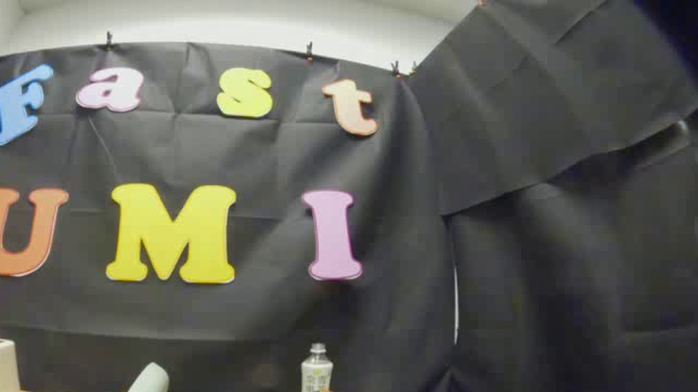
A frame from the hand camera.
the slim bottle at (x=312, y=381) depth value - 56.4 centimeters
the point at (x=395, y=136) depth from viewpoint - 129.1 centimeters
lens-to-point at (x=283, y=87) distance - 124.4 centimeters
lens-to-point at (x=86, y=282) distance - 68.1 centimeters
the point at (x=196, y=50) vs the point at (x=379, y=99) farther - the point at (x=379, y=99)
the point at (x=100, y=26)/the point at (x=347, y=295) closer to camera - the point at (x=347, y=295)
